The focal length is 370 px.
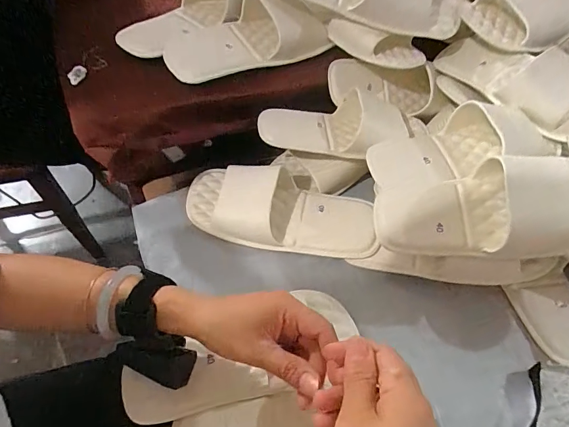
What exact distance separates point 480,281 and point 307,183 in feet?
0.788

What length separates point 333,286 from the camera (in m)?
0.448

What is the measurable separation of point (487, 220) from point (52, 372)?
0.536 metres

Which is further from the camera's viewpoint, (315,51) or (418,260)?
(315,51)

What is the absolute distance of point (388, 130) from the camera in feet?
1.533

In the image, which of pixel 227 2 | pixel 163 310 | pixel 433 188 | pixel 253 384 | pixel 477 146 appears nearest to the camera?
pixel 163 310

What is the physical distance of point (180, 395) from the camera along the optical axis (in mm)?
343

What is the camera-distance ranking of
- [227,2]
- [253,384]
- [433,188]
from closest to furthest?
[253,384], [433,188], [227,2]

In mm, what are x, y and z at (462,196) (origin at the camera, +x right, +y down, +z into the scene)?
(189, -18, 397)

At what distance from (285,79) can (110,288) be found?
0.340m

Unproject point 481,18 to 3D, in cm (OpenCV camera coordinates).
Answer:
(26.6, -26.4, 50.4)

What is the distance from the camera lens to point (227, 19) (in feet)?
1.695

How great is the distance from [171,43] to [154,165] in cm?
17.4

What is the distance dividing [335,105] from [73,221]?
779 millimetres

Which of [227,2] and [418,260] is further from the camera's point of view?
[227,2]

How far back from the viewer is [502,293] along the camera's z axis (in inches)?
17.29

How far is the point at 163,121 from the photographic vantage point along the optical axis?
46.2 cm

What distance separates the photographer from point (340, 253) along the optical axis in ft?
1.479

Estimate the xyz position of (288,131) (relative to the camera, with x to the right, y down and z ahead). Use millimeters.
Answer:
(5, -104, 473)

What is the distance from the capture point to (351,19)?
0.496 m

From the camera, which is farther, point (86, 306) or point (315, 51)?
point (315, 51)

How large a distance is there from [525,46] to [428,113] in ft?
0.482

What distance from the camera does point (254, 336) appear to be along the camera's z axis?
28.0cm
